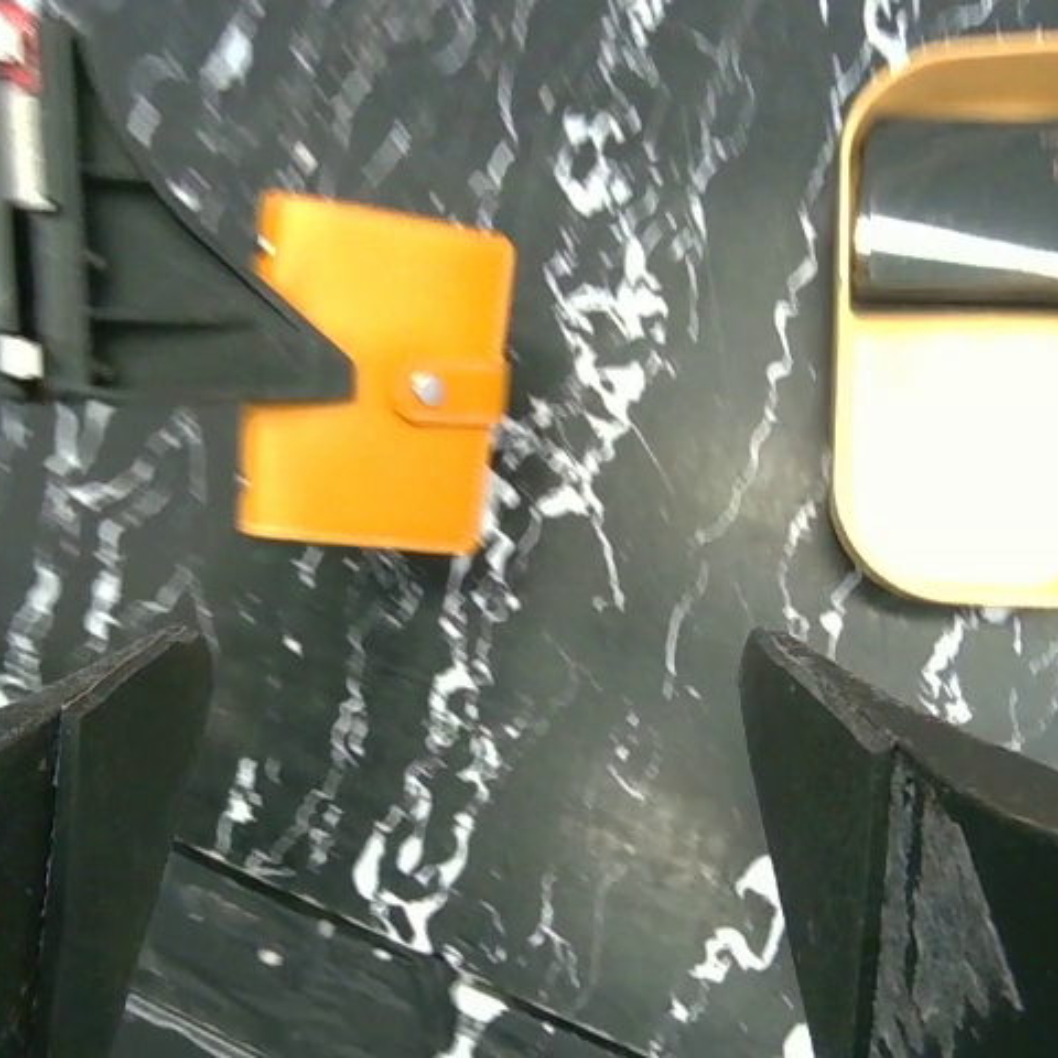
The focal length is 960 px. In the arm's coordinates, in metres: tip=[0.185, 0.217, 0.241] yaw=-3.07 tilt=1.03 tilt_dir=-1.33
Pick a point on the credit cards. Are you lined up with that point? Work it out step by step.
Credit cards: pixel (995, 199)
Spot straight below the gripper: (659, 657)
Offset right in the picture ≈ 0.125 m
Offset up in the picture ≈ 0.155 m
Picture right, in the arm's axes = (cos(yaw), sin(yaw)) = (cos(-3.07), sin(-3.07)) = (-0.997, -0.072)
Picture up, in the arm's axes = (-sin(yaw), cos(yaw)) = (0.072, -0.997)
Move = offset right * picture right + offset up * picture up = 0.125 * (-0.997, -0.072) + 0.155 * (0.072, -0.997) = (-0.113, -0.164) m
New position = tip + move = (0.185, 0.217) + (-0.113, -0.164) = (0.072, 0.053) m
Distance to move = sqrt((-0.113)^2 + (-0.164)^2) = 0.199 m
Lined up (within 0.02 m)? 0.199 >= 0.02, so no
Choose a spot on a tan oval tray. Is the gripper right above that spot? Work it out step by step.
Tan oval tray: pixel (1003, 477)
Spot straight below the gripper: (659, 657)
Offset right in the picture ≈ 0.127 m
Offset up in the picture ≈ 0.063 m
Picture right, in the arm's axes = (cos(yaw), sin(yaw)) = (cos(-3.07), sin(-3.07)) = (-0.997, -0.072)
Picture up, in the arm's axes = (-sin(yaw), cos(yaw)) = (0.072, -0.997)
Move = offset right * picture right + offset up * picture up = 0.127 * (-0.997, -0.072) + 0.063 * (0.072, -0.997) = (-0.122, -0.072) m
New position = tip + move = (0.185, 0.217) + (-0.122, -0.072) = (0.063, 0.145) m
Distance to move = sqrt((-0.122)^2 + (-0.072)^2) = 0.142 m
Lined up (within 0.02 m)? 0.142 >= 0.02, so no
